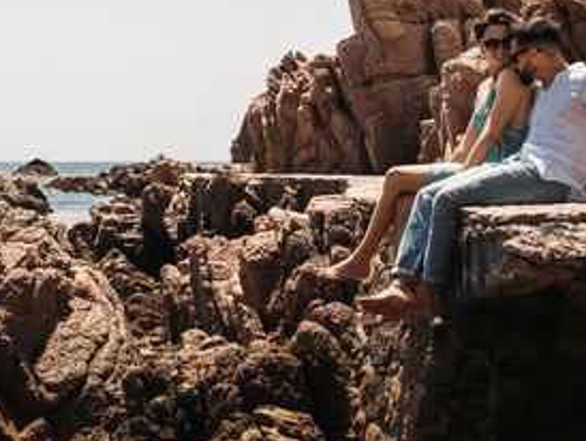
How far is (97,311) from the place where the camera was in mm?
15099

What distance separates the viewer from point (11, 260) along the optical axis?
15.6 metres

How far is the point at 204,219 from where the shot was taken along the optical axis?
27.7 m

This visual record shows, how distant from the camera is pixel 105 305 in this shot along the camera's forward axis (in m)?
15.5

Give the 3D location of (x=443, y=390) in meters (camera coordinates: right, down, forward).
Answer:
(1.21, 1.36, 9.21)

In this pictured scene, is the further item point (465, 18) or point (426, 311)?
point (465, 18)

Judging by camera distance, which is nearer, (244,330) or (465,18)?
(244,330)

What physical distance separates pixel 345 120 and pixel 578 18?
1189 centimetres

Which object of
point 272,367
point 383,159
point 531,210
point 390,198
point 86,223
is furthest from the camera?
point 383,159

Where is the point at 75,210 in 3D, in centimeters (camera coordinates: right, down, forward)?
(-1243, -53, 6248)

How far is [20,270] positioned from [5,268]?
0.40 meters

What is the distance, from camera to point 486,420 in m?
9.32

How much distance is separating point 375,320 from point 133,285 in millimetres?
13340

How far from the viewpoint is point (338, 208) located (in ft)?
56.6

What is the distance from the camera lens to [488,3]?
4228cm

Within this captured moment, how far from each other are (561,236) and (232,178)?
20148 mm

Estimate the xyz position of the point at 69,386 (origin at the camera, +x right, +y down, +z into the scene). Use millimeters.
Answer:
(-2806, 2076, 13837)

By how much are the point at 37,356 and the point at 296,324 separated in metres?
3.42

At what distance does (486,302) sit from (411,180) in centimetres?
169

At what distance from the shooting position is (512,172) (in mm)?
8924

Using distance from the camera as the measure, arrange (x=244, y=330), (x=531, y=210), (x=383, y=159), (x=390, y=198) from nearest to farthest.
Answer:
(x=531, y=210) → (x=390, y=198) → (x=244, y=330) → (x=383, y=159)

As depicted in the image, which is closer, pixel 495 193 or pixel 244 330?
pixel 495 193

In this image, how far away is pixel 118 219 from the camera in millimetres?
31230
